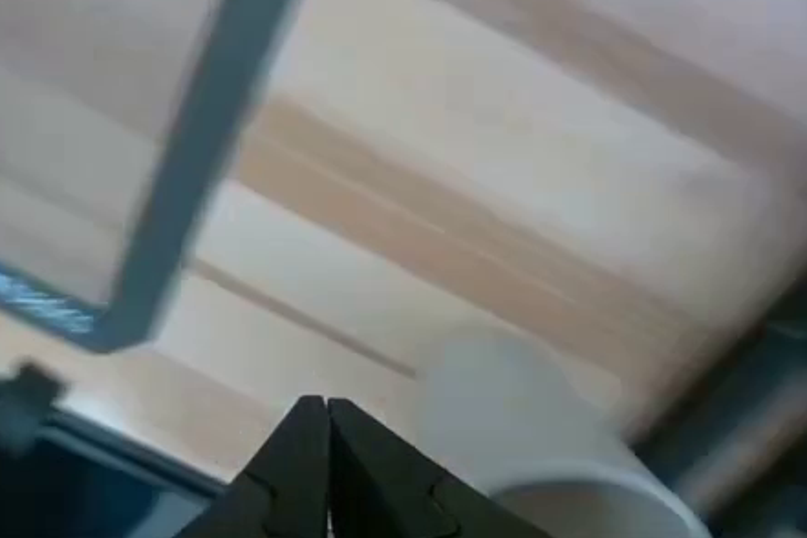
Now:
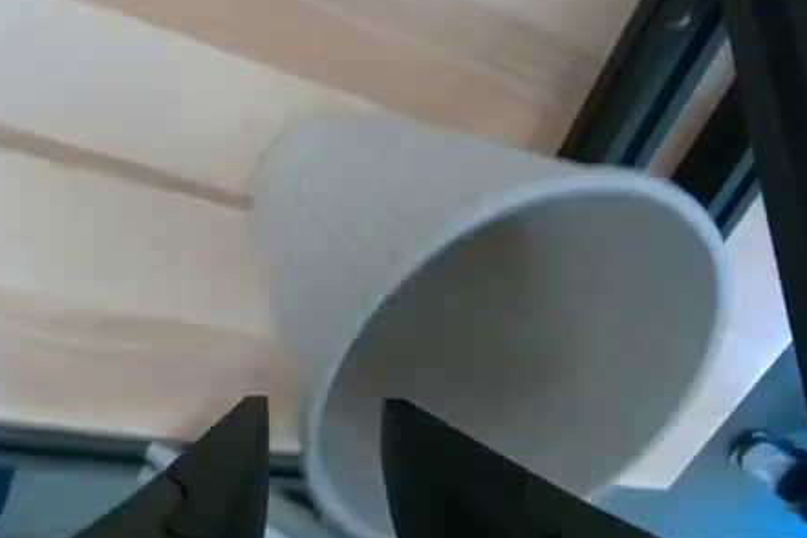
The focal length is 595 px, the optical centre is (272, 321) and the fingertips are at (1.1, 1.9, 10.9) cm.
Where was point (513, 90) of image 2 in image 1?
[639, 341]
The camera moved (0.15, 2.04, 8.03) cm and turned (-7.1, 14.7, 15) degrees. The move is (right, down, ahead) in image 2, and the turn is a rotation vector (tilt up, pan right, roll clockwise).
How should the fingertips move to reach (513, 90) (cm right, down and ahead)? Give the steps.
Match in image 1: (639, 341)
Lens distortion: small
With the camera's turn undone = (639, 341) rotated by (7.1, -14.7, -15) degrees = (442, 202)
Parallax in y = 202 - 90 = 112 px
Pixels from centre = 202 - 321 = -119 px
Depth = (focal length · move down - pixels from centre · move ahead) / parallax = (595 · 2.04 - (-119) · 8.03) / 112 = (1213.8 - (-955.57)) / 112 = 2169.37 / 112 = 19.4 cm
Right of the camera = (x - centre x) · depth / focal length = (513 - 272) · 19.4 / 595 = 7.9 cm
Down from the camera = (y - centre y) · depth / focal length = (90 - 321) · 19.4 / 595 = -7.5 cm
Offset = (right, down, depth) - fingertips = (7.9, -7.5, 19.4) - (1.1, 1.9, 10.9) = (6.8, -9.4, 8.5) cm
Is that point where the fingertips would close? no
